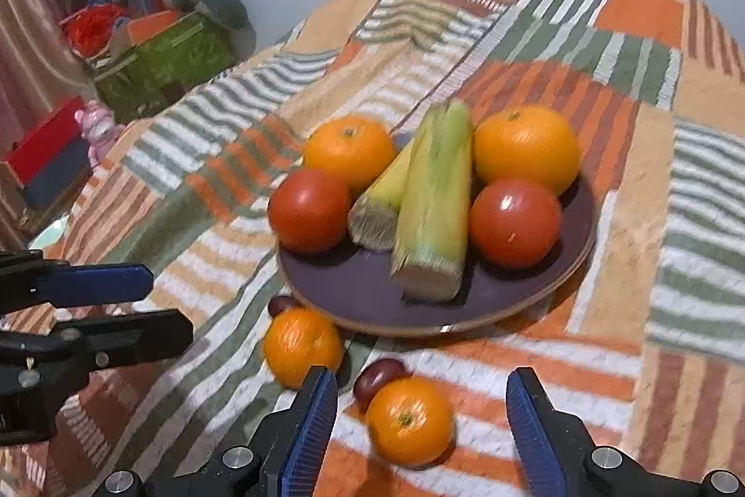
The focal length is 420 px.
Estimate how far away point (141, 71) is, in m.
1.09
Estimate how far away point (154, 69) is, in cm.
110.0
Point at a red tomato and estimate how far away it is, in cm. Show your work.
Position in the image: (514, 218)
Endpoints: (470, 214), (559, 232)
Apparent size = √((559 - 470)² + (232 - 214)²) = 91 px
Real size ≈ 4.4 cm
Depth = focal length · real size / apparent size = 420 · 4.4 / 91 = 20.3 cm
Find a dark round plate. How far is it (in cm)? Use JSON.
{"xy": [350, 285], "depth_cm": 22.4}
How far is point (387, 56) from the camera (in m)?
0.42
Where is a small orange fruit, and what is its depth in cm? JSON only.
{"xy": [301, 340], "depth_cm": 17.5}
